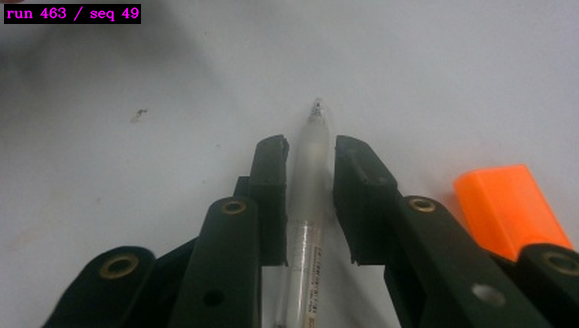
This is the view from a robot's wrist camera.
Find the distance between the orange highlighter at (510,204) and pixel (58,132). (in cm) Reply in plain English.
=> About 16.6 centimetres.
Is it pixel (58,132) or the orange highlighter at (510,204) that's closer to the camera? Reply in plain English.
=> The orange highlighter at (510,204) is nearer the lens.
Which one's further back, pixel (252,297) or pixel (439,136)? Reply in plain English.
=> Pixel (439,136), I'd say.
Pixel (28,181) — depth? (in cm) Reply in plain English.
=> Estimated at 10.7 centimetres.
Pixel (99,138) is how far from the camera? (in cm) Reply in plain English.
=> About 11.7 centimetres from the camera.
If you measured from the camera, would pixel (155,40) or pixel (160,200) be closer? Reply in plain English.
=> Pixel (160,200) is closer.
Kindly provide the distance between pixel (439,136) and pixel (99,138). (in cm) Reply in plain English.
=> It comes to 13.8 centimetres.
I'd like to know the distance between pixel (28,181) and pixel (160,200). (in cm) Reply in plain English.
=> About 5.0 centimetres.
